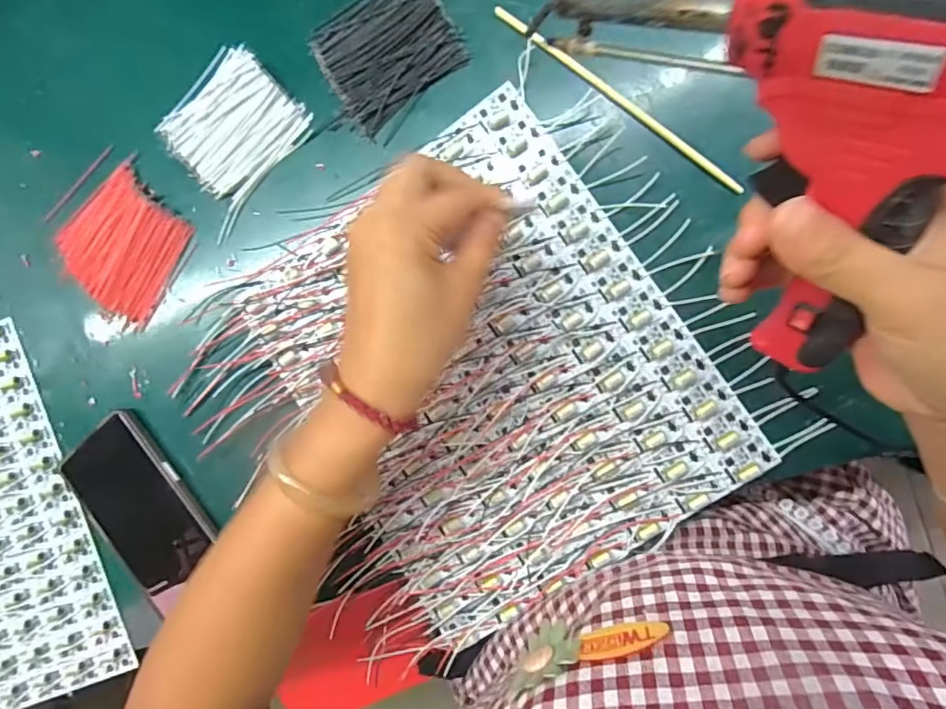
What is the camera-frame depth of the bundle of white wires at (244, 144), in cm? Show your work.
Edge pixels: (242, 44), (219, 243)
Physical size across the view ~ 14.1 cm
Size in pixels = sqrt((242 - 219)**2 + (243 - 44)**2) = 200 px
Focal length ~ 520 px
Distance from the camera = focal length * physical size / size in pixels = 520 * 14.1 / 200 = 36.7 cm
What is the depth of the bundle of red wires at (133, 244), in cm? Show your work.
Edge pixels: (78, 208), (165, 295)
Physical size across the view ~ 9.1 cm
Size in pixels = sqrt((165 - 78)**2 + (295 - 208)**2) = 123 px
Distance from the camera = focal length * physical size / size in pixels = 520 * 9.1 / 123 = 38.5 cm
